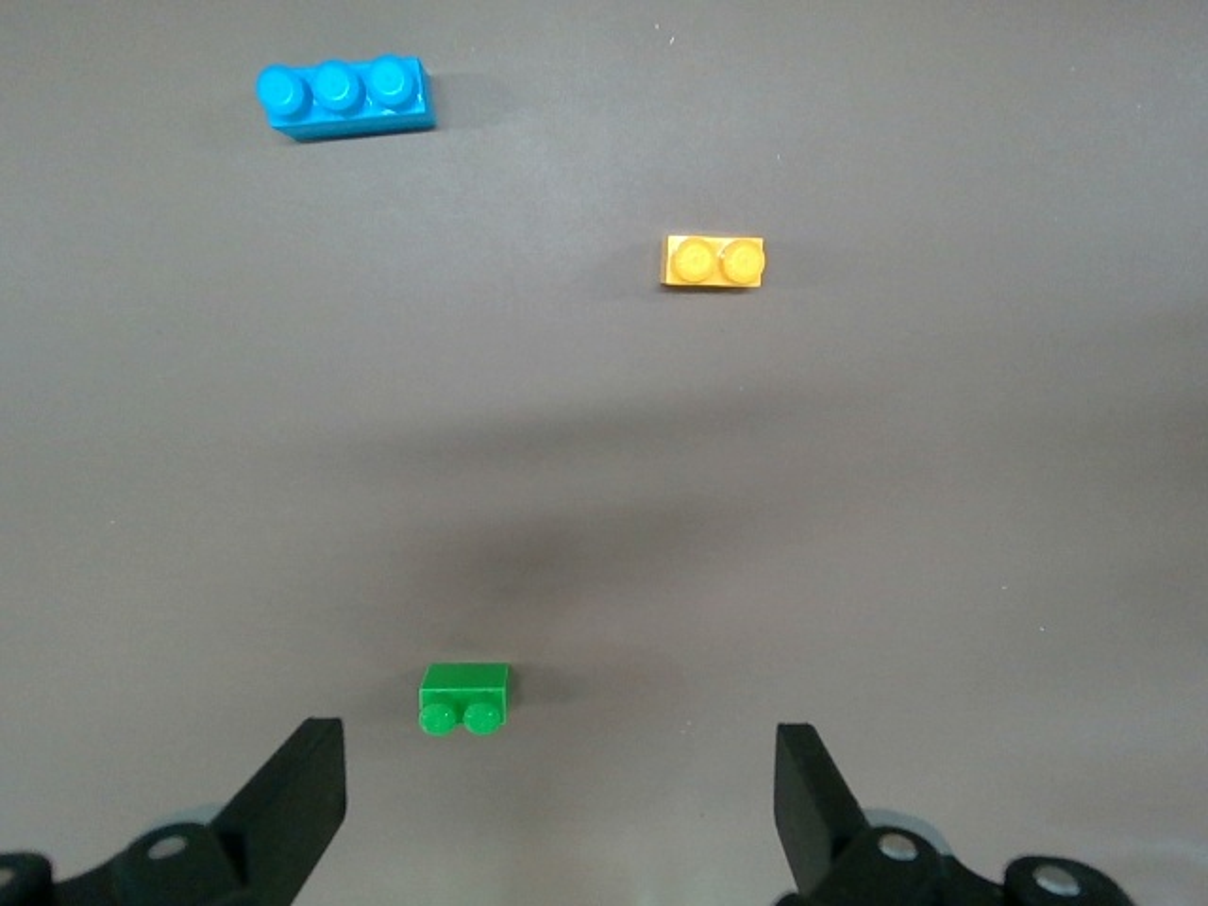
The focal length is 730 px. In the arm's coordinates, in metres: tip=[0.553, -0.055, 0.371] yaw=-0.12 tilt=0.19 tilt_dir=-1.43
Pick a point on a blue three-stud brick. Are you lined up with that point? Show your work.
Blue three-stud brick: at (336, 99)
Spot straight below the gripper: (567, 408)
Gap right in the image ≈ -0.124 m
Gap up in the image ≈ 0.196 m
Image right, in the arm's axes = (cos(yaw), sin(yaw)) = (cos(-0.12), sin(-0.12)) = (0.993, -0.120)
Image up, in the arm's axes = (-sin(yaw), cos(yaw)) = (0.120, 0.993)
Move = gap right × image right + gap up × image up = -0.124 × (0.993, -0.120) + 0.196 × (0.120, 0.993) = (-0.100, 0.210) m
Goal = tip + move = (0.553, -0.055) + (-0.100, 0.210) = (0.453, 0.155) m
Length of the move = √((-0.100)² + 0.210²) = 0.233 m
Lined up (within 0.02 m)? 0.233 ≥ 0.02, so no
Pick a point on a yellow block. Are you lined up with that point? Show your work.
Yellow block: at (693, 259)
Spot straight below the gripper: (567, 408)
Gap right in the image ≈ 0.082 m
Gap up in the image ≈ 0.102 m
Image right, in the arm's axes = (cos(yaw), sin(yaw)) = (cos(-0.12), sin(-0.12)) = (0.993, -0.120)
Image up, in the arm's axes = (-sin(yaw), cos(yaw)) = (0.120, 0.993)
Move = gap right × image right + gap up × image up = 0.082 × (0.993, -0.120) + 0.102 × (0.120, 0.993) = (0.094, 0.091) m
Goal = tip + move = (0.553, -0.055) + (0.094, 0.091) = (0.647, 0.036) m
Length of the move = √(0.094² + 0.091²) = 0.131 m
Lined up (within 0.02 m)? 0.131 ≥ 0.02, so no
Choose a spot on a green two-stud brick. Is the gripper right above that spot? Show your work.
Green two-stud brick: at (459, 693)
Spot straight below the gripper: (567, 408)
Gap right in the image ≈ -0.088 m
Gap up in the image ≈ -0.206 m
Image right, in the arm's axes = (cos(yaw), sin(yaw)) = (cos(-0.12), sin(-0.12)) = (0.993, -0.120)
Image up, in the arm's axes = (-sin(yaw), cos(yaw)) = (0.120, 0.993)
Move = gap right × image right + gap up × image up = -0.088 × (0.993, -0.120) + (-0.206) × (0.120, 0.993) = (-0.112, -0.194) m
Goal = tip + move = (0.553, -0.055) + (-0.112, -0.194) = (0.441, -0.249) m
Length of the move = √((-0.112)² + (-0.194)²) = 0.224 m
Lined up (within 0.02 m)? 0.224 ≥ 0.02, so no
